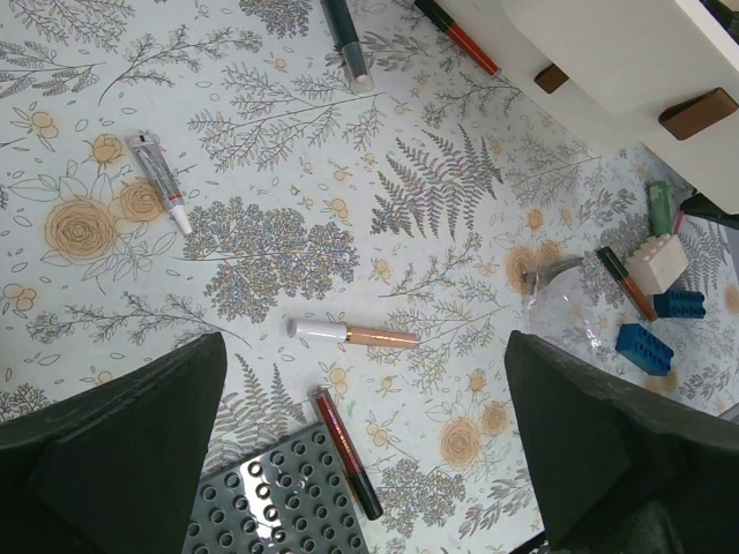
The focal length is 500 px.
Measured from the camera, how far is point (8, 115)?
30.0cm

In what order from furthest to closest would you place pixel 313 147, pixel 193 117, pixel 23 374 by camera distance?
1. pixel 313 147
2. pixel 193 117
3. pixel 23 374

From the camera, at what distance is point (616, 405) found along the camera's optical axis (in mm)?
87

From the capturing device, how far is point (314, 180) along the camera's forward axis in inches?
15.26

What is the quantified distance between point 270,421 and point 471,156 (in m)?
0.294

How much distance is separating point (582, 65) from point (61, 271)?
13.57 inches

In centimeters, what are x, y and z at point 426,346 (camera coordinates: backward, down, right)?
(-41.5, 5.9, 4.8)

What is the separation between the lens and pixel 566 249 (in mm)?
507

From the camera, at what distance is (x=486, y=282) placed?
453 mm

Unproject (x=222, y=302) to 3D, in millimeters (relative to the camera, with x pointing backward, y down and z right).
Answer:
(-344, 18, -102)

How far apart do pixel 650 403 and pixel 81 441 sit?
0.317 ft

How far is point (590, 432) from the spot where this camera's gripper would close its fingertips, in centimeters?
7.2

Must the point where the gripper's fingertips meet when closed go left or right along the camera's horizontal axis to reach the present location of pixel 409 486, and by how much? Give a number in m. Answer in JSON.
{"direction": "right", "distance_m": 0.033}

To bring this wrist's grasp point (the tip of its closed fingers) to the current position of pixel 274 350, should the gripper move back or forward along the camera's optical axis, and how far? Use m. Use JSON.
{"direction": "forward", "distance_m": 0.207}

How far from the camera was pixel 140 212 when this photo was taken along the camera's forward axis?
0.327 m

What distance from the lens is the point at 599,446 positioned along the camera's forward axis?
88 mm

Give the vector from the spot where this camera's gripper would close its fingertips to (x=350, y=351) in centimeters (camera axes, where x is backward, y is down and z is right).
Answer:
(-23.4, 3.7, -1.3)

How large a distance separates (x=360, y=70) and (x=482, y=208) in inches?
6.40

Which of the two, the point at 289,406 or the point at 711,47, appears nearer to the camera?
the point at 711,47

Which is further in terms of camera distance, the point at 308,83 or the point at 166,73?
the point at 308,83

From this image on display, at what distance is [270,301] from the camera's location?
0.360m

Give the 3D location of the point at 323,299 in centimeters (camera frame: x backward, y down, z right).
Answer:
(-37.9, 1.7, -3.5)

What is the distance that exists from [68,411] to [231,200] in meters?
0.286

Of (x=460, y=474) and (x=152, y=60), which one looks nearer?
(x=152, y=60)

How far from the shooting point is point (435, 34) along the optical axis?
46.2 cm

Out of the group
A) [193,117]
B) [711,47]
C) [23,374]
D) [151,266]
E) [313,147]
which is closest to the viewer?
[711,47]

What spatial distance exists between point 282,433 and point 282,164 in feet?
0.649
